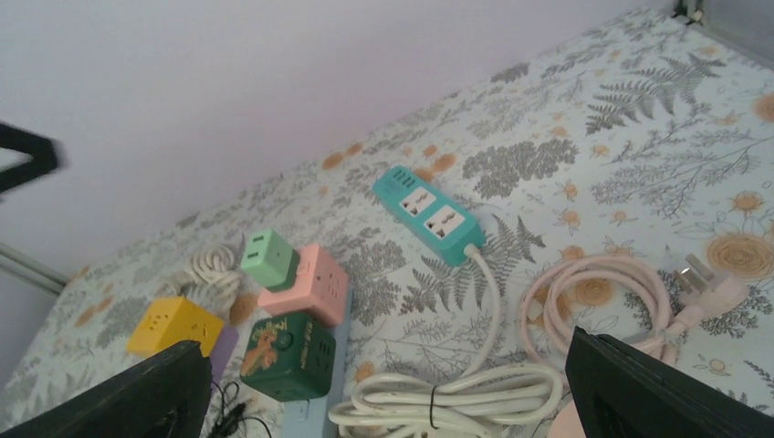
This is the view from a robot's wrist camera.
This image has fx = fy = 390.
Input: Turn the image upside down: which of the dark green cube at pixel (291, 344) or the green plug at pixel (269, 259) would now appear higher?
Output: the dark green cube
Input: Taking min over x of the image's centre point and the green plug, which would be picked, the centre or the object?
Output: the object
